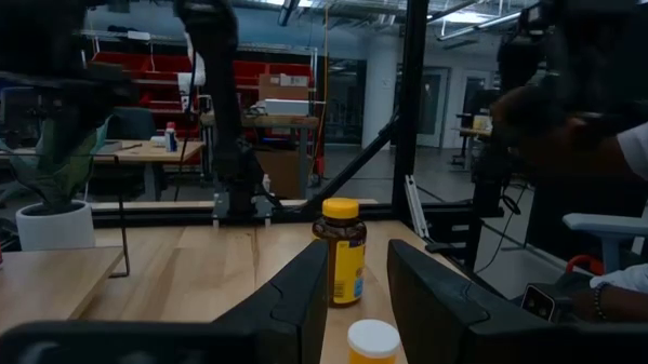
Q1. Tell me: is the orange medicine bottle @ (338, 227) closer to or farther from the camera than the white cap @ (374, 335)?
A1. farther

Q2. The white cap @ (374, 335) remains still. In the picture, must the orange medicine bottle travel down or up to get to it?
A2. down

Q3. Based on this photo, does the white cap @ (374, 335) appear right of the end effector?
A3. yes

